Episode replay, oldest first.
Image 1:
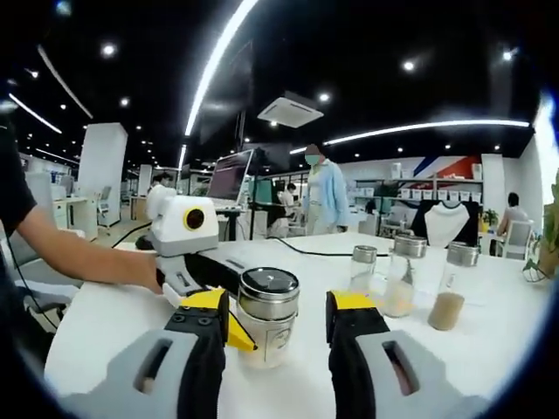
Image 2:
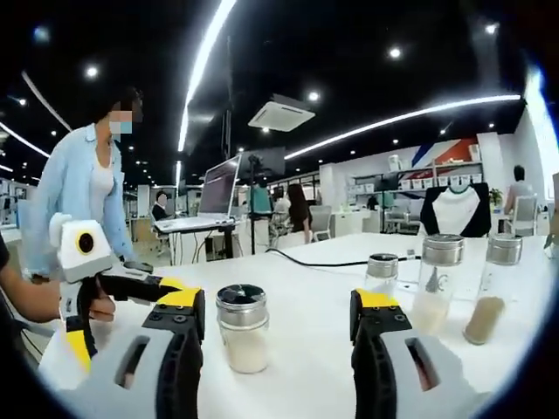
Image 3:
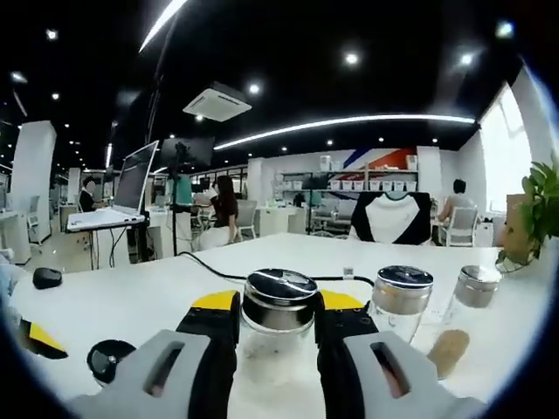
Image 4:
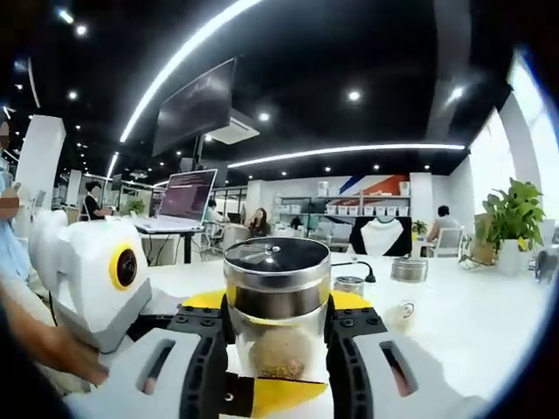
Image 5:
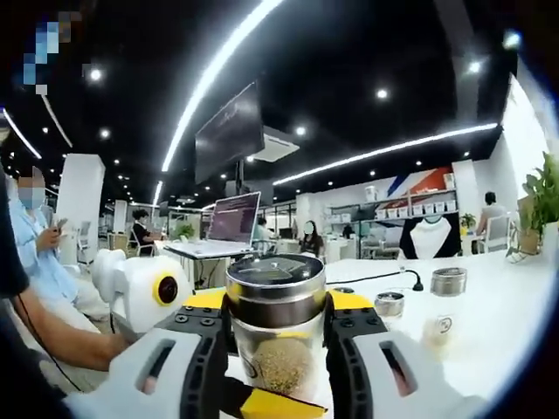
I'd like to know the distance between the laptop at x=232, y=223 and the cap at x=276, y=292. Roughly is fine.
Around 0.77 m

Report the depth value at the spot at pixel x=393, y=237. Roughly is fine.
Around 3.69 m

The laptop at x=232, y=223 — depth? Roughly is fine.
Around 0.82 m

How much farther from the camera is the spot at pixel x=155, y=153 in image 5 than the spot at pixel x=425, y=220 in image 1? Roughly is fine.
2.66 m

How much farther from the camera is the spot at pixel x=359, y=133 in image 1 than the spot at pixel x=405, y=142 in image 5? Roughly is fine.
0.80 m

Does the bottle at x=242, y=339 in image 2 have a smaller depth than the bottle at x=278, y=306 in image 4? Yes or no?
No

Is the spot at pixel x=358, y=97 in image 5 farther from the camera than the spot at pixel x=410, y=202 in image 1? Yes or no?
No

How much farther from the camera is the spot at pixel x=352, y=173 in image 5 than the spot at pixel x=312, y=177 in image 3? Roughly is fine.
1.47 m

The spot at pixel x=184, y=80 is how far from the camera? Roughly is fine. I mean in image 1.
Around 2.23 m

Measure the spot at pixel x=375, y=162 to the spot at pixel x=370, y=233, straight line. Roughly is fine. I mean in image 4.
Around 4.43 m

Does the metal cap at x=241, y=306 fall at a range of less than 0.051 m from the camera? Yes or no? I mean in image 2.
No

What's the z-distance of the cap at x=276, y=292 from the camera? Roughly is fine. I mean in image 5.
Around 0.08 m

